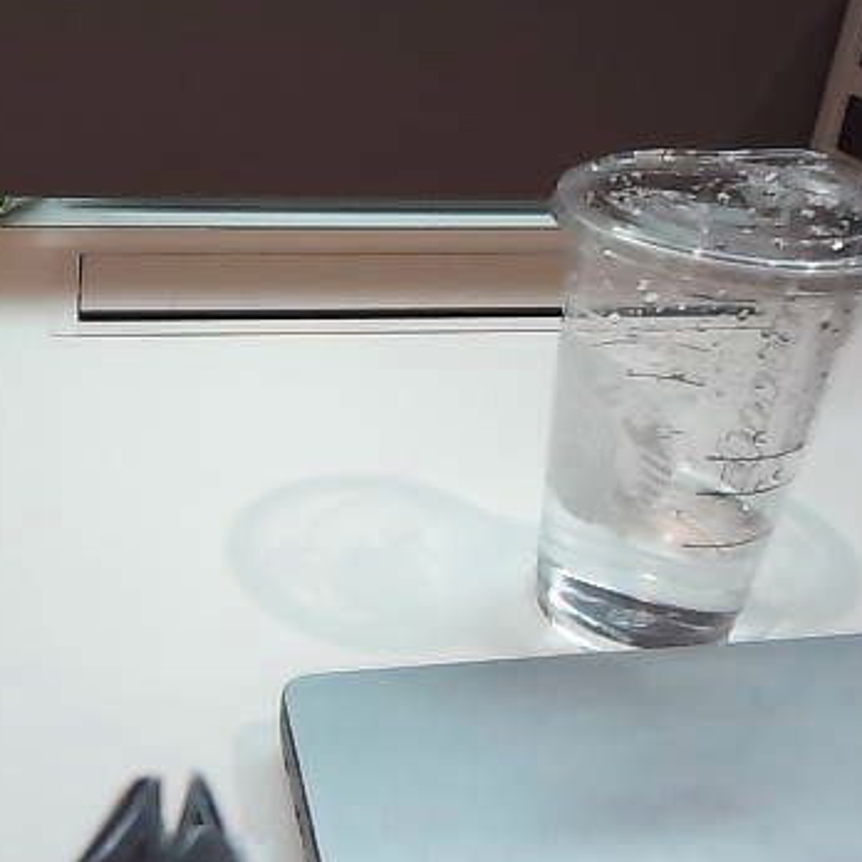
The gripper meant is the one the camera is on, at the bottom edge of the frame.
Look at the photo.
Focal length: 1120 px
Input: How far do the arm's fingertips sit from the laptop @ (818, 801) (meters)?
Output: 0.253 meters
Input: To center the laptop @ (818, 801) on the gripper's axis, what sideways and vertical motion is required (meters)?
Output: right 0.145 meters / down 0.157 meters
